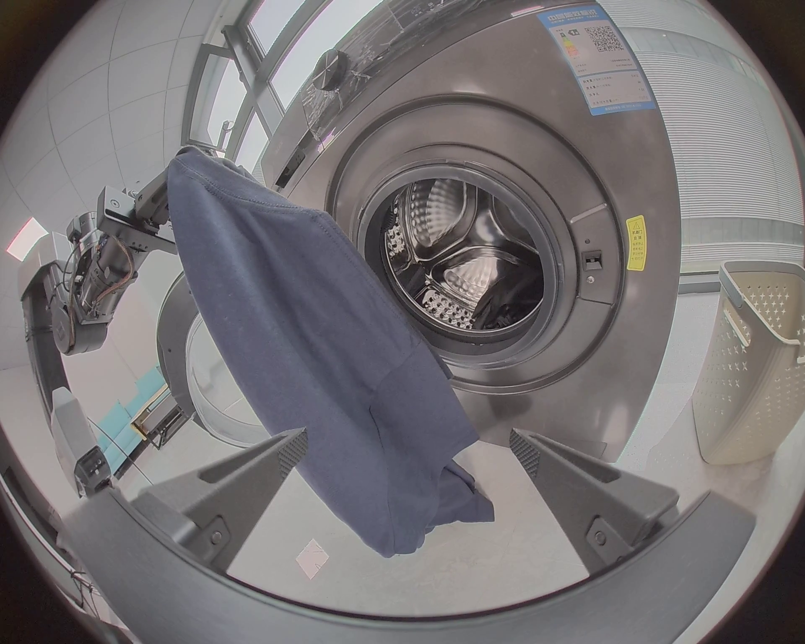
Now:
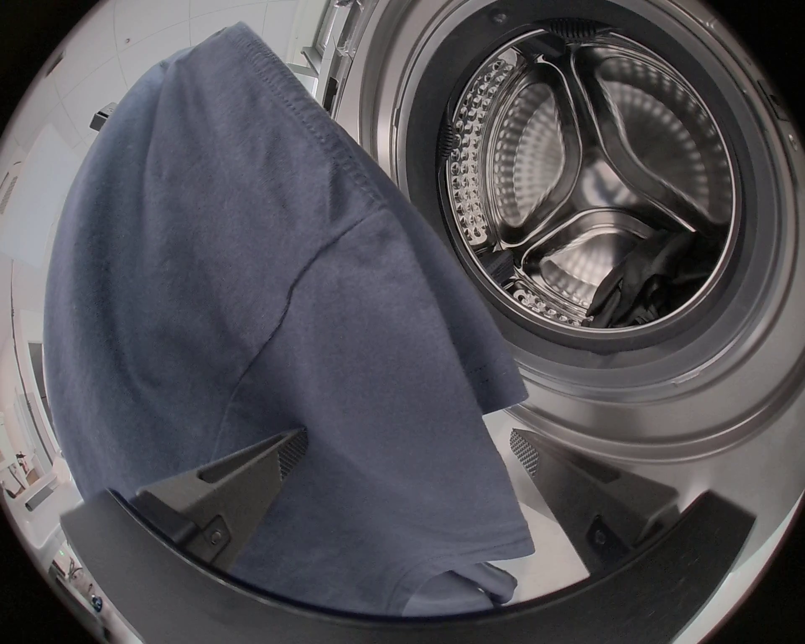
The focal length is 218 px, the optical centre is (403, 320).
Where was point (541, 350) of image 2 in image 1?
[448, 346]
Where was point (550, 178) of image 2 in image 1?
[453, 216]
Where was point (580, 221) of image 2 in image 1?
[472, 251]
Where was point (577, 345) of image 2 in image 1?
[466, 340]
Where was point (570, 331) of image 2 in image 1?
[462, 332]
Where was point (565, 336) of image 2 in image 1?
[460, 335]
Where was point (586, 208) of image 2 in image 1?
[477, 242]
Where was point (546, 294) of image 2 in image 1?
[449, 293]
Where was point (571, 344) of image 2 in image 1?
[463, 339]
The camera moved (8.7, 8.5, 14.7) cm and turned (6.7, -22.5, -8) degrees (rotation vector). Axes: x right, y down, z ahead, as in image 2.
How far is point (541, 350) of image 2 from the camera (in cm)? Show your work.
In image 1: (448, 346)
Lens distortion: too large to triangulate
Depth: about 19.1 cm
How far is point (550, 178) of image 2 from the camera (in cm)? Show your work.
In image 1: (453, 216)
Lens distortion: too large to triangulate
Depth: about 30.0 cm
